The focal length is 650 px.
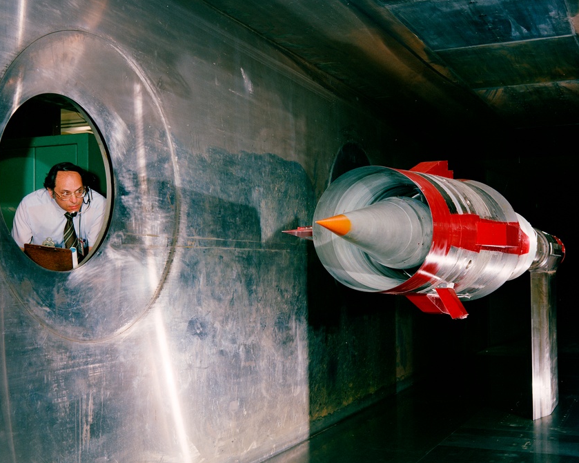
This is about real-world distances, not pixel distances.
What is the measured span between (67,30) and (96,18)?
232 millimetres

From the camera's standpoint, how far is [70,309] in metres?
2.98

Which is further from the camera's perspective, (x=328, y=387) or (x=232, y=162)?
(x=328, y=387)

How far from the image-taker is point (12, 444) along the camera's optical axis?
2.66 m

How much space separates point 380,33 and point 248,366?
247cm

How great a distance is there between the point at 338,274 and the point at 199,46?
1.61 metres

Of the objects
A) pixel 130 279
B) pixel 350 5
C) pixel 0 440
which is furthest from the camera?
pixel 350 5

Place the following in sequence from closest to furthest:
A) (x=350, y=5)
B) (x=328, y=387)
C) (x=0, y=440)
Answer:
(x=0, y=440) → (x=350, y=5) → (x=328, y=387)

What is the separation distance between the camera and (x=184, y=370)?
146 inches

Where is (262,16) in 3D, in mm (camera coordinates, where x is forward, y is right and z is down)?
(4229, -175, -1398)

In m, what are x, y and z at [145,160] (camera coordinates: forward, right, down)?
(3.45, -0.76, -0.38)

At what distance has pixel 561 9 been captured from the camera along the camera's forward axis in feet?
13.3

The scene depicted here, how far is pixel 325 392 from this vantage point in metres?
5.34

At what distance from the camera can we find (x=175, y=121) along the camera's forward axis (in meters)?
3.70

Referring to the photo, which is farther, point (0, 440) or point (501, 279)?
point (501, 279)

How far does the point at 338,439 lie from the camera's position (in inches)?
196

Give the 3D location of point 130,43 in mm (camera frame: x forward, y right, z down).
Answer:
(3397, -826, -977)

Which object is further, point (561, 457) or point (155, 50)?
point (561, 457)

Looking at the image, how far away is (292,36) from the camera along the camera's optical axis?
15.2ft

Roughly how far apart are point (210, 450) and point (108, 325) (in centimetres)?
117

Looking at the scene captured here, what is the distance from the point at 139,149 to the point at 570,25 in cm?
296

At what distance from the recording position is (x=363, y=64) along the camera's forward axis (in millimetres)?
5280

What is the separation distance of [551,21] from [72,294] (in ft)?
11.3
